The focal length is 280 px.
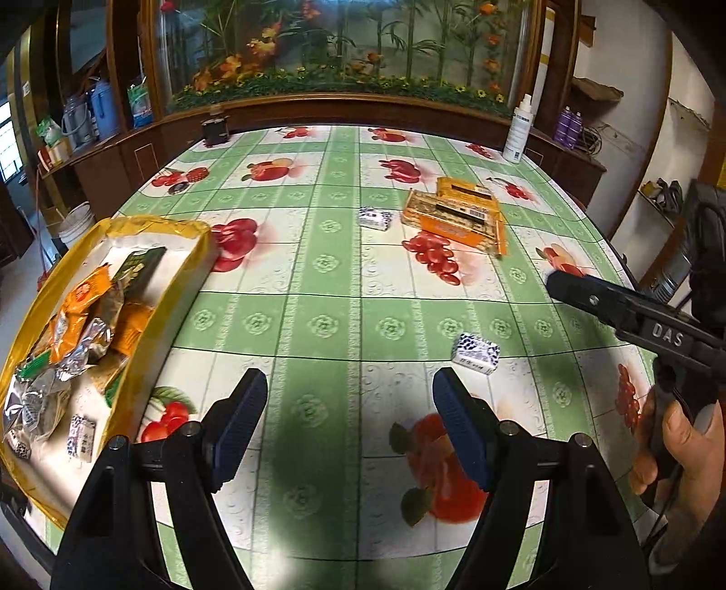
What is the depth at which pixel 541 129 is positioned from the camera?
41.21 inches

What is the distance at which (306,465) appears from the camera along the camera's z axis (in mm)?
142

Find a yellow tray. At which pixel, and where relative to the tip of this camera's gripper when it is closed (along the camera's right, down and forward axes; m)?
[181, 229], offset (-0.168, -0.103, 0.107)

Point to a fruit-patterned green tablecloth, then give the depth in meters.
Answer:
[327, 317], 0.213 meters

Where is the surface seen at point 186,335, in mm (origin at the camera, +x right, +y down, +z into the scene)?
(-130, 30, 194)

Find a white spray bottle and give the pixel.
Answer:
(520,129)

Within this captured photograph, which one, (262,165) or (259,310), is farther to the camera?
(262,165)

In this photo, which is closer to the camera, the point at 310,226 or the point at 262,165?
the point at 310,226

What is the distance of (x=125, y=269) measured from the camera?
216mm

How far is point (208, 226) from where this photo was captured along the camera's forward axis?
0.740ft

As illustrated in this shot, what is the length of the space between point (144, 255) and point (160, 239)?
0.088 ft

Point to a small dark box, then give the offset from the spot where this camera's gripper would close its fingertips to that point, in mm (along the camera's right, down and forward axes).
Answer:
(215, 129), offset (-282, -391, 334)

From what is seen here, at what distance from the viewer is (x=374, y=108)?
39.55 inches

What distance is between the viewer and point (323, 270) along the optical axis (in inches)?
9.67

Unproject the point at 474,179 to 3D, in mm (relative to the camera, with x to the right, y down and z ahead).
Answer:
(205, -194, 398)

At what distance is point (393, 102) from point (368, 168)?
2.885 feet

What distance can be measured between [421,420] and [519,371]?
0.092 m

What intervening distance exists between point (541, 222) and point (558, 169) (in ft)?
3.753

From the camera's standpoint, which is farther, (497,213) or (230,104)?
(230,104)

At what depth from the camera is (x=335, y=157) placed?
0.417 metres

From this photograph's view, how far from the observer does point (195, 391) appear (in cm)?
16.6
